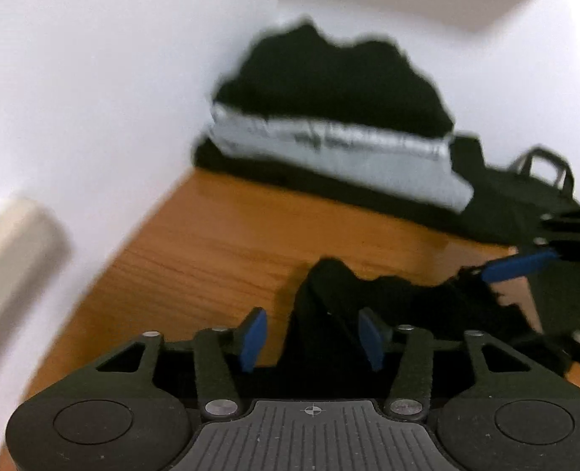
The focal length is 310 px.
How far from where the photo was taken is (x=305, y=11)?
1.637ft

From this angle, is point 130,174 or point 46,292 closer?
point 46,292

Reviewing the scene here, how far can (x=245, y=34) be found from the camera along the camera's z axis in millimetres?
422

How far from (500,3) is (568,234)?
1.784 feet

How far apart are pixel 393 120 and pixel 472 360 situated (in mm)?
360

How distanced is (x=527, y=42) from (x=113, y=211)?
74.8cm

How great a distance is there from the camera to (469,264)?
0.986 feet

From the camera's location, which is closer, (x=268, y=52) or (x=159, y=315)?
(x=159, y=315)

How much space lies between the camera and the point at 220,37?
0.36 metres

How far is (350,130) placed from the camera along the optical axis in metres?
0.39

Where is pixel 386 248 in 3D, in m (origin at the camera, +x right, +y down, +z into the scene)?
(0.096, 0.012, 0.308)

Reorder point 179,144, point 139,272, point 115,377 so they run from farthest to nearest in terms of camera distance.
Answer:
point 179,144 > point 139,272 > point 115,377

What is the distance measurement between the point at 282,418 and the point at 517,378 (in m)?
0.06

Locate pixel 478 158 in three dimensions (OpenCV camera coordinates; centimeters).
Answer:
(33.2, -14.1, 48.4)

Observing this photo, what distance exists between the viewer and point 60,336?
19.9 cm

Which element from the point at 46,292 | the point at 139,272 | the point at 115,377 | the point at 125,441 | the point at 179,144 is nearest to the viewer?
the point at 125,441

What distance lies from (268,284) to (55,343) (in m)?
0.19

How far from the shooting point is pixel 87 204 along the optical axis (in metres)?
0.23

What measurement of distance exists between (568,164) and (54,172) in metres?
0.91

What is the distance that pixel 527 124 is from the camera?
1.726 ft

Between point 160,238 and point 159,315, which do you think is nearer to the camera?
point 159,315

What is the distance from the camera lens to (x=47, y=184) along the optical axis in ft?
0.59

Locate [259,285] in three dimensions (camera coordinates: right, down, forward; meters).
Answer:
(-0.025, 0.041, 0.262)
